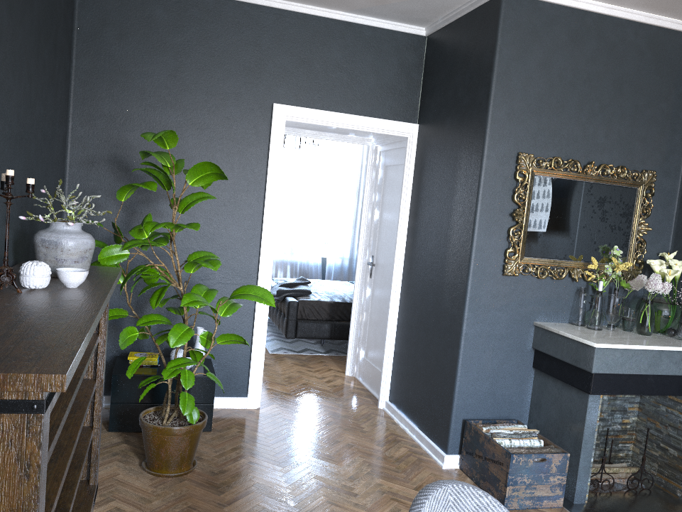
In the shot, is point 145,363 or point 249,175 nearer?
point 145,363

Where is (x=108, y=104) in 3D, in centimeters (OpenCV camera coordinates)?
(-158, -103, 431)

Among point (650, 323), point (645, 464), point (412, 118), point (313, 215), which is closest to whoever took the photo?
point (650, 323)

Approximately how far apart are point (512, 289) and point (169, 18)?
2.95m

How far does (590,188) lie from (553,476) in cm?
181

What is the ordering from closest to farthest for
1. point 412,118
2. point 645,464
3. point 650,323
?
point 650,323 < point 645,464 < point 412,118

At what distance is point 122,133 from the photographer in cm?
435

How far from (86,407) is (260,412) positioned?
83.2 inches

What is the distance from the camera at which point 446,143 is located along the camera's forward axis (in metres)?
4.39

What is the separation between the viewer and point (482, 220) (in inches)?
153

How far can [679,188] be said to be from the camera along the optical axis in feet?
14.0

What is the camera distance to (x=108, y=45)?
14.0 ft

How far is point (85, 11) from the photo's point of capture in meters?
4.21

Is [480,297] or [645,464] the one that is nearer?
[480,297]

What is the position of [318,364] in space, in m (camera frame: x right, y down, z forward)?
(-0.23, 1.09, 6.27)

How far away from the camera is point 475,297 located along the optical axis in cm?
394

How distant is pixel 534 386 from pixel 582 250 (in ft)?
3.09

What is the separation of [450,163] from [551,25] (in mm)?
1039

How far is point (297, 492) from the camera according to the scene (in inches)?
136

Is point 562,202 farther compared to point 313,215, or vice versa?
point 313,215

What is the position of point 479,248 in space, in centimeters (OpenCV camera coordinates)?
(86, -4, 391)

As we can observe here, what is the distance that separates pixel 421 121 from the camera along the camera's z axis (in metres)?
4.85

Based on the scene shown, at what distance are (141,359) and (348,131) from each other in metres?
2.75
